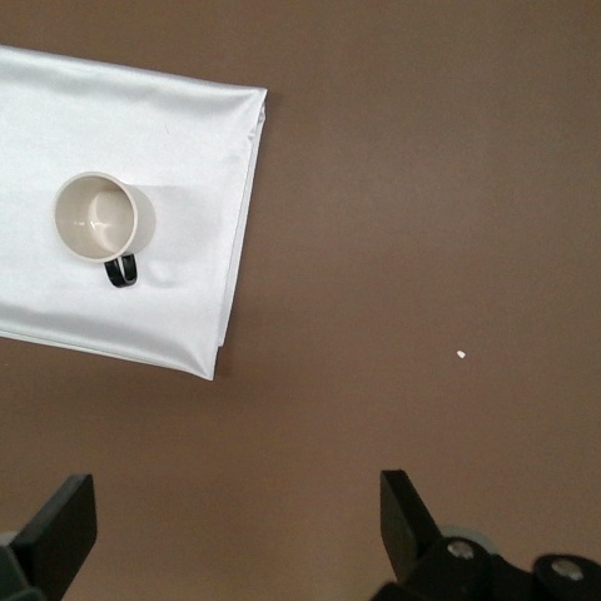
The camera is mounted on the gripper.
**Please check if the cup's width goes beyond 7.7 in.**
No

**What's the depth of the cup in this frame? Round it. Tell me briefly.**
Maybe 23 in.

